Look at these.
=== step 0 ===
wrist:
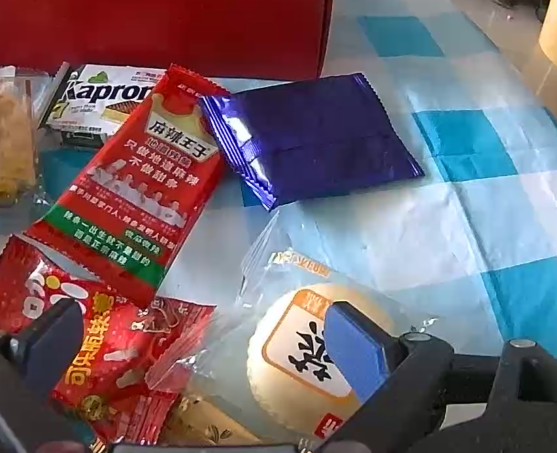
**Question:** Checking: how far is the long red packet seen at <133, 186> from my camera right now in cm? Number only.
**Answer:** 21.5

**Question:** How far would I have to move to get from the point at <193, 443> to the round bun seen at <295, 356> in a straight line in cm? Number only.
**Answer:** 5.4

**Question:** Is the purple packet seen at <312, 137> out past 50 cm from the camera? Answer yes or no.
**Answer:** no

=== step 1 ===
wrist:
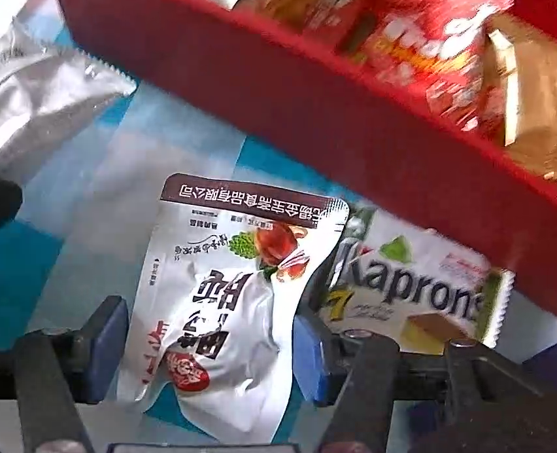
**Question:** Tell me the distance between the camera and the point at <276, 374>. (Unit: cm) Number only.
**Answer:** 13.3

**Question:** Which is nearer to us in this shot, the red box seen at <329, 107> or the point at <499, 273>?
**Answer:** red box seen at <329, 107>

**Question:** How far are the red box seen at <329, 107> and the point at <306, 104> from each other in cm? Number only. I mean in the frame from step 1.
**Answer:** 1.0

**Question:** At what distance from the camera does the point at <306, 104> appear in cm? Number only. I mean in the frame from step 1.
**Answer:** 17.4

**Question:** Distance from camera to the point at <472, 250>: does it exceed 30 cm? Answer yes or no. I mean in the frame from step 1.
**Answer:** no

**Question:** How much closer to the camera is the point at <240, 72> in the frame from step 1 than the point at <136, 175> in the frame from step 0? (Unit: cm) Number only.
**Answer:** 4.3

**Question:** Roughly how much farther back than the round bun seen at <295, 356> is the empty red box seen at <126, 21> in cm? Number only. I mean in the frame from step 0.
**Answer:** 9.6

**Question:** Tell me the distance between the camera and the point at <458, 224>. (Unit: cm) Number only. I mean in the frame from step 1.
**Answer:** 18.9

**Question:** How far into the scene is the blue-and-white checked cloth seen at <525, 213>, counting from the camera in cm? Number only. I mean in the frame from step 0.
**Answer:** 25.6

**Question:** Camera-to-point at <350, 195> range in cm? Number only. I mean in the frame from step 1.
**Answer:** 21.0

